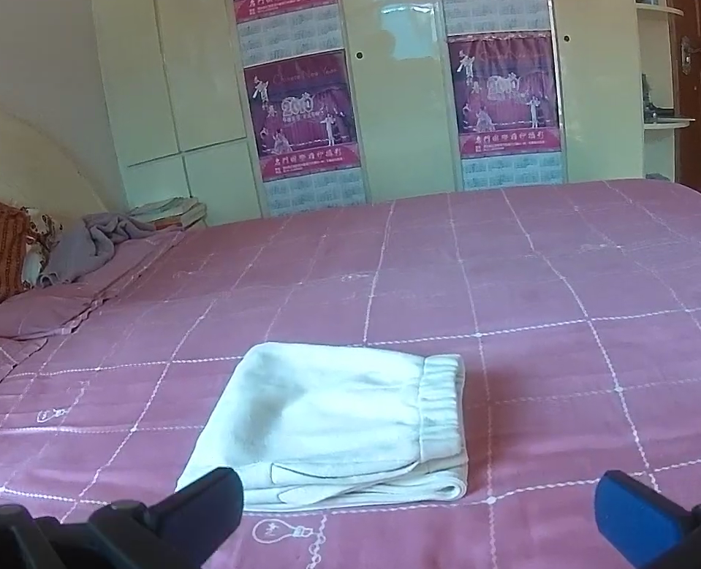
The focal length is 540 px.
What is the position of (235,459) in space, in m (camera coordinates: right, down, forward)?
(-0.118, 0.171, 0.520)

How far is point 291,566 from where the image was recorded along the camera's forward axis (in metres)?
0.416

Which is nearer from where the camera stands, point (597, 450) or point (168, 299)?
point (597, 450)

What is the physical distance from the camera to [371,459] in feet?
1.556

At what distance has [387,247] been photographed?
3.724 ft

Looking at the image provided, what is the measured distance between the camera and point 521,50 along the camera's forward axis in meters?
1.808

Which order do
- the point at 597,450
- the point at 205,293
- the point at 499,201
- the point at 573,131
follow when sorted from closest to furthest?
the point at 597,450 < the point at 205,293 < the point at 499,201 < the point at 573,131

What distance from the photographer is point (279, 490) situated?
0.482 metres

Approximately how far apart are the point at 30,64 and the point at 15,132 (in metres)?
0.271

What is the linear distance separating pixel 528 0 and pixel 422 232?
117.4 cm

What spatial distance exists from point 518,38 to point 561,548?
1853 mm

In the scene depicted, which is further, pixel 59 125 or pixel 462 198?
pixel 59 125

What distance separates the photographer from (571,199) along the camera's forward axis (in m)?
1.267

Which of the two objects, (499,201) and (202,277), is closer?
(202,277)

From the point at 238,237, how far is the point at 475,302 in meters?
0.829

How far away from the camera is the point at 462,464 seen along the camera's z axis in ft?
1.551

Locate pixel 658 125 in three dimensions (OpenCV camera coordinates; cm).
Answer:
(120.7, -68.1, 189.9)

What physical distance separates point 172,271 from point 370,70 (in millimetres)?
1082

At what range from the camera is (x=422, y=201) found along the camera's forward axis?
1475 millimetres

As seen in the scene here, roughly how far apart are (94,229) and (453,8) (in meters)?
1.395

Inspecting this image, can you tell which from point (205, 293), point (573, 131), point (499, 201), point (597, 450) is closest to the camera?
point (597, 450)

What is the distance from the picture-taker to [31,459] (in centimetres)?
64.0

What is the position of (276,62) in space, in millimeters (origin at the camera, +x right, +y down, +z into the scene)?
(-288, -822, 1906)
